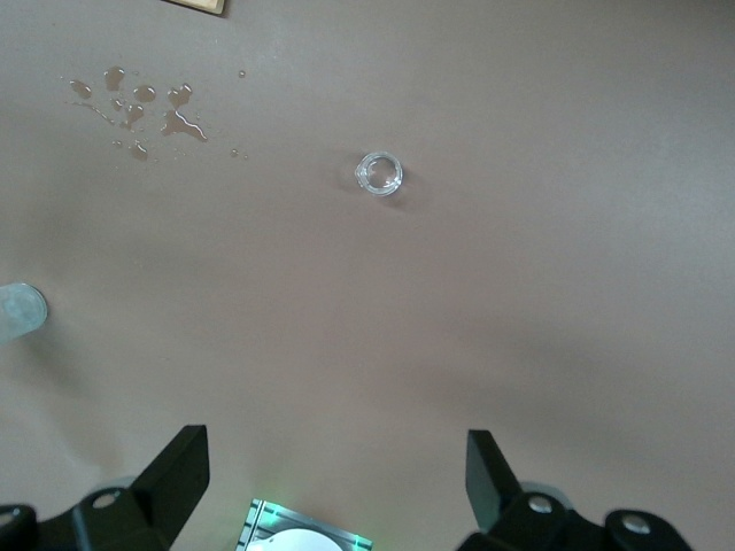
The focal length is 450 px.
> what depth is the spot at (277, 155) at
Round it.
approximately 0.55m
> Any idea how far the spot at (8, 233) is from the spot at (654, 100)? Round it.
approximately 0.84m
> How far into the scene is the spot at (481, 503), counting from the camera? Round it.
approximately 0.13m
> Could you check which is nearer to the camera, the spot at (673, 354) or the spot at (30, 443)?
the spot at (673, 354)
> I'd like the distance from the camera to the spot at (654, 100). Round it.
approximately 0.50m
> Tell me the distance between the camera and the spot at (550, 473). Round it.
approximately 0.62m
> What's the depth to the spot at (8, 233)? Round it.
approximately 0.61m
